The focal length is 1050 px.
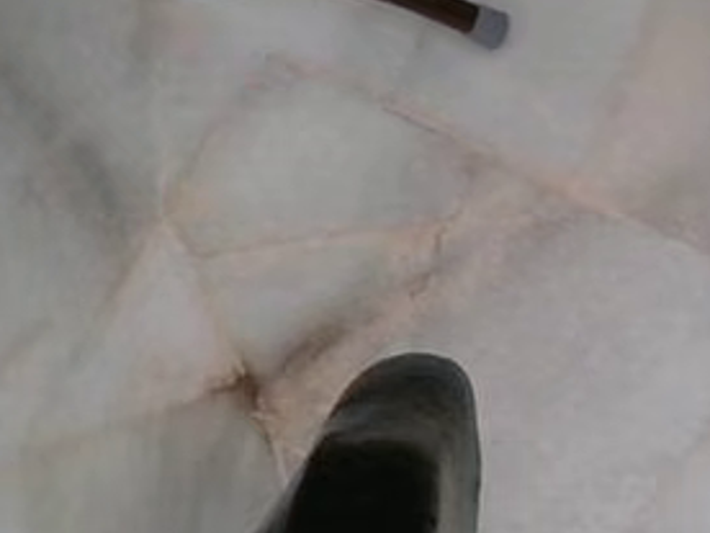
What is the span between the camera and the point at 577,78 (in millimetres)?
731

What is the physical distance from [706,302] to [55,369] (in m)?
0.46

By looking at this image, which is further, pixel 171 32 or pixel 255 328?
pixel 171 32

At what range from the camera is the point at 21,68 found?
861mm

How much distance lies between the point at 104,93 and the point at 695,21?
17.40 inches

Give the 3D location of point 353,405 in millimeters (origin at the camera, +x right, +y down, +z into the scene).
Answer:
(0, 11, 84)

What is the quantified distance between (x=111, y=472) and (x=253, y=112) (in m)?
0.28

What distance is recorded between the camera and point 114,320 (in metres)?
0.77

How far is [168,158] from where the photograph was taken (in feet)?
2.62

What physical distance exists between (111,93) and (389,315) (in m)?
0.28

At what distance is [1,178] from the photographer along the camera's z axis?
0.83m

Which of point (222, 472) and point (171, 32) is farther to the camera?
point (171, 32)

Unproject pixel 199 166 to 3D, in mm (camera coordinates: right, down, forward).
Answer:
(-111, -72, 790)

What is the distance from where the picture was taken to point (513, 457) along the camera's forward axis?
67.0 centimetres

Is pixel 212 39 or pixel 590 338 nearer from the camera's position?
pixel 590 338

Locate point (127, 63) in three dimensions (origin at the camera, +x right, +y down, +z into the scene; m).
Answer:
(-0.170, -0.153, 0.833)

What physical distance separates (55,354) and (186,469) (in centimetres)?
13.4

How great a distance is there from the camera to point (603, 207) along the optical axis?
0.70m

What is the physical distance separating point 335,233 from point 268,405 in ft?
0.42

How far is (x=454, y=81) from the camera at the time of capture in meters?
0.76

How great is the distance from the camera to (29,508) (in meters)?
0.75
